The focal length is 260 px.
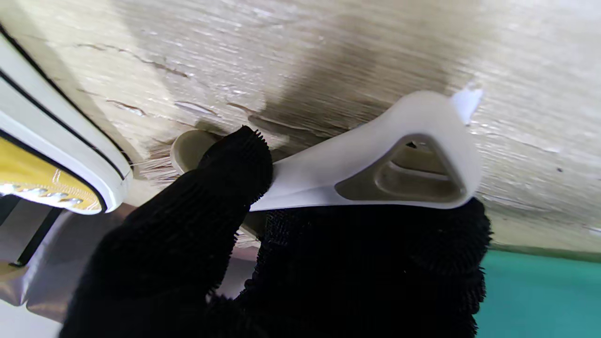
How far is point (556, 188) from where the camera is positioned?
0.257ft

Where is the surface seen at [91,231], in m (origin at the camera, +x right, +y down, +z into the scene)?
(-0.359, 0.092, 0.451)

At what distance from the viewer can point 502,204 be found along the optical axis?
97mm

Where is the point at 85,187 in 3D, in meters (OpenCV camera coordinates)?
(-0.132, 0.005, 0.161)

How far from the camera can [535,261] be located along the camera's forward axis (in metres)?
0.125

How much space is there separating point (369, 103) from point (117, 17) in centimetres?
7.3

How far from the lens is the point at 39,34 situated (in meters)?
0.088

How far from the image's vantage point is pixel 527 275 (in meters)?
0.124

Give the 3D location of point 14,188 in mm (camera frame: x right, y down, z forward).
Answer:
(-154, 5, 139)

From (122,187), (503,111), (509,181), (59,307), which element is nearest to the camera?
(503,111)

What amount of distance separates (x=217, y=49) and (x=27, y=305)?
57.8 cm

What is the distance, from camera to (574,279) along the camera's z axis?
0.114m

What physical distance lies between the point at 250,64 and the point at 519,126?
0.071 metres

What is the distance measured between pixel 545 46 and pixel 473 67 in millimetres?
11

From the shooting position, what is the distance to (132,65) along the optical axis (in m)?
0.089

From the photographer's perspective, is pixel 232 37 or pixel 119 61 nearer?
pixel 232 37

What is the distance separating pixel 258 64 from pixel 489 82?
5.5 centimetres

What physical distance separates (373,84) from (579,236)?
11.1cm

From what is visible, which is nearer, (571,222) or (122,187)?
(571,222)

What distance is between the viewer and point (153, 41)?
2.93 inches

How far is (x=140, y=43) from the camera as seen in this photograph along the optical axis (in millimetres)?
77

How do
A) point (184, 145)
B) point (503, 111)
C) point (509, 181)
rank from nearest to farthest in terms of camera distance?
point (503, 111), point (509, 181), point (184, 145)

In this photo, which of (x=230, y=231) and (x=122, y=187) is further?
(x=122, y=187)
